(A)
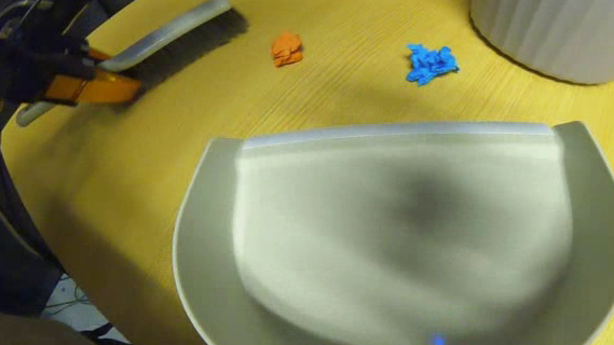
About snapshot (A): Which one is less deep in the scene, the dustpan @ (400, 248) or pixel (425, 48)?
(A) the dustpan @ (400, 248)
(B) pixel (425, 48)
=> A
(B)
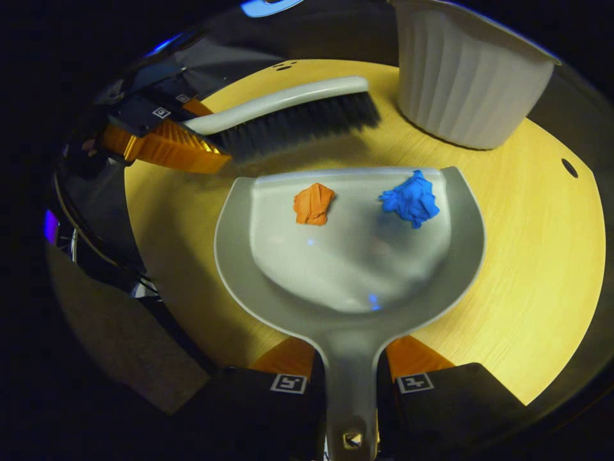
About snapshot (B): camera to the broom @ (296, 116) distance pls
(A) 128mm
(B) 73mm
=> A
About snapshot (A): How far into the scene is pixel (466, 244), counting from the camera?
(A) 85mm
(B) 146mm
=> B
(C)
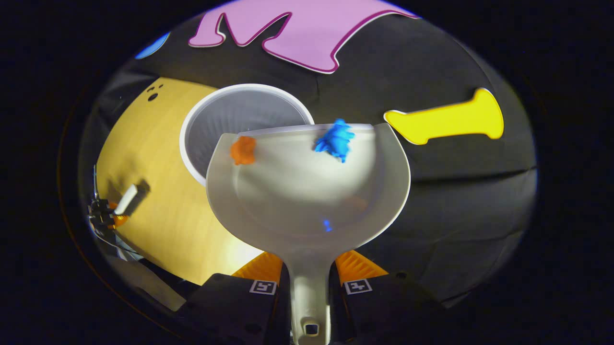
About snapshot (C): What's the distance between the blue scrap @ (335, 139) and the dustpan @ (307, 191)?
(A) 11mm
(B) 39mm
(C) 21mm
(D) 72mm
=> D
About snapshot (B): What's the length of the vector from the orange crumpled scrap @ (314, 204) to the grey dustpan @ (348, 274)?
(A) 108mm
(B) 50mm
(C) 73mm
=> C
